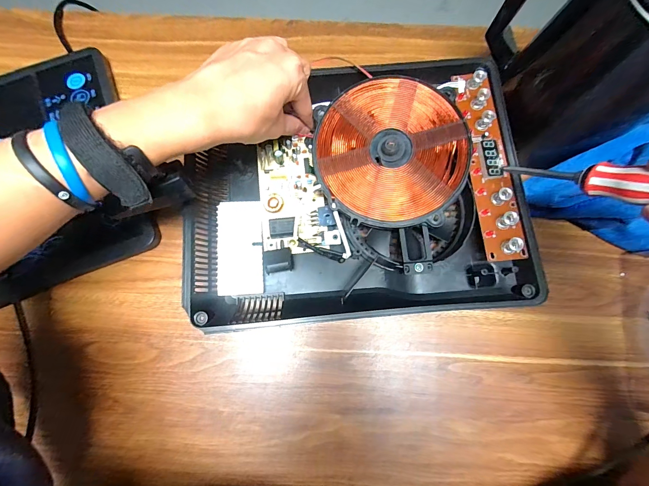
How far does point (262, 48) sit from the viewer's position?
0.832 ft

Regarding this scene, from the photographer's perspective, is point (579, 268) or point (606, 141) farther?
point (579, 268)

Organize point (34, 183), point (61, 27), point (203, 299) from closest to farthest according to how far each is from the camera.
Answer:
1. point (34, 183)
2. point (203, 299)
3. point (61, 27)

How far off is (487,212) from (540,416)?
21.9 centimetres

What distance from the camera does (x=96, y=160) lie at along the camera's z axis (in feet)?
0.653

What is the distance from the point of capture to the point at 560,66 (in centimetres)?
29.6

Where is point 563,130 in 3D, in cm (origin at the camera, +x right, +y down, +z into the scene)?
(25.7, -12.1, 33.0)

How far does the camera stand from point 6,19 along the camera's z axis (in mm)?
409

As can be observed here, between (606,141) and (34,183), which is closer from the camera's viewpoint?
(34,183)

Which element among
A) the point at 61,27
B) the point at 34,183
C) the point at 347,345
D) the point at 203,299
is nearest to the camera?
the point at 34,183

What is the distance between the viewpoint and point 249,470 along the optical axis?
30.3 centimetres

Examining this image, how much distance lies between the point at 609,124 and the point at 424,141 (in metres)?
0.178

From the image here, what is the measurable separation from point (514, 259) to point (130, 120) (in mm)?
348

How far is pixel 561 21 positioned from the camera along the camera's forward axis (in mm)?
290

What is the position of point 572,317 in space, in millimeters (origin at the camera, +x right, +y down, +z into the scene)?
(272, 82, 336)

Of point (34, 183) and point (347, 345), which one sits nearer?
point (34, 183)

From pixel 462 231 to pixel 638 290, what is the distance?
0.225 metres

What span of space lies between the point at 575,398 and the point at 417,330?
0.173 meters

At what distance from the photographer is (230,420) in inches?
12.32

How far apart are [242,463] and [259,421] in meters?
0.041

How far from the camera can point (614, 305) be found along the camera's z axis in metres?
0.342

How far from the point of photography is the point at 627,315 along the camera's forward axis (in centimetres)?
33.9

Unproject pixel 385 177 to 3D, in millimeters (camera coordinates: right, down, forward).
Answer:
(62, -66, 311)
